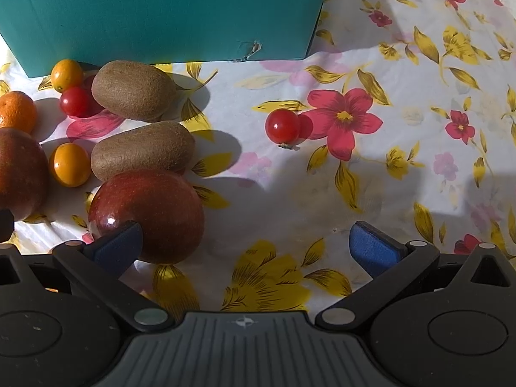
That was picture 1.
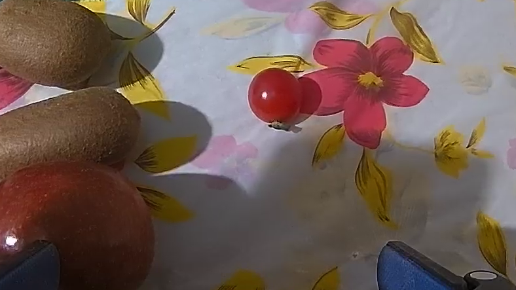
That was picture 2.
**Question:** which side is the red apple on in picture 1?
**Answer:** left

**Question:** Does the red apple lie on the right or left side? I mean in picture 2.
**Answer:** left

